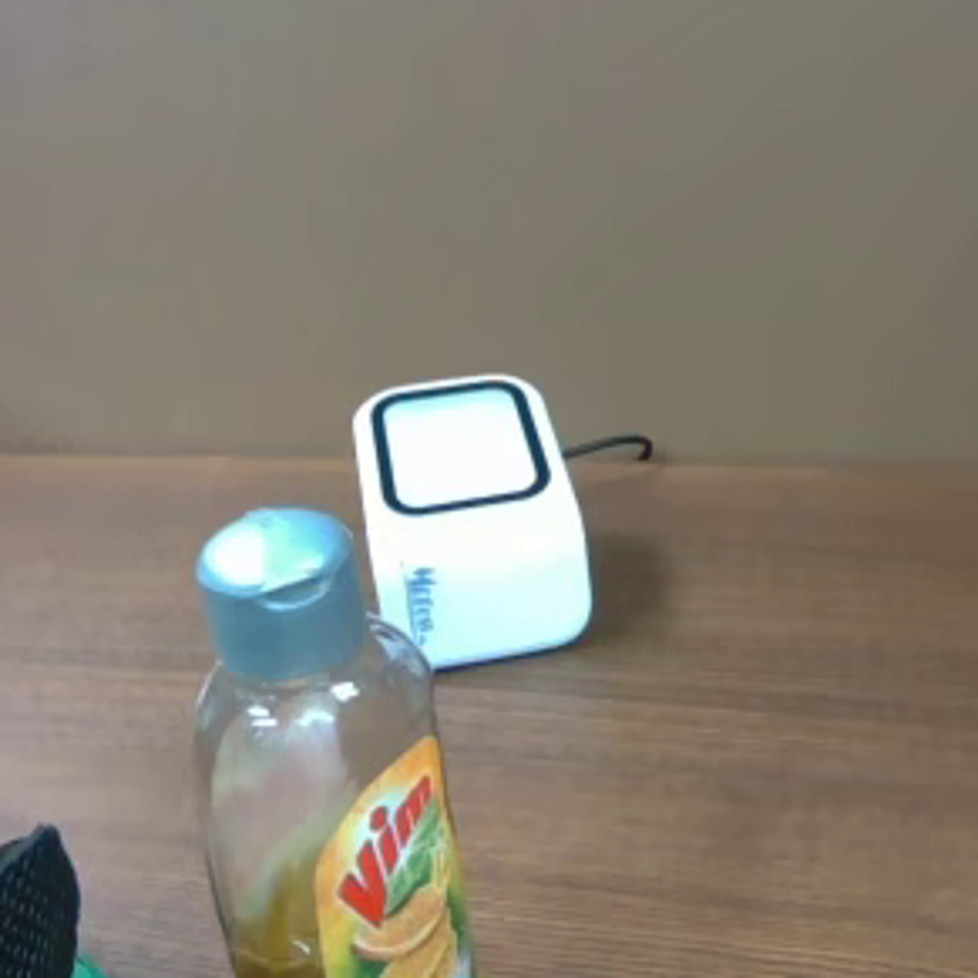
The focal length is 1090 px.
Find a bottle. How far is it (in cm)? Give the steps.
Location: (317, 744)
Edges: (206, 831), (444, 789)
Size in the image = √((444 − 206)² + (831 − 789)²) = 242 px
Actual size ≈ 5.2 cm
Distance = focal length × actual size / size in the image = 1090 × 5.2 / 242 = 23.4 cm
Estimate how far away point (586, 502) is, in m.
0.60
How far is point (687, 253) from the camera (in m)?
0.59
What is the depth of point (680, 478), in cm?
61.7
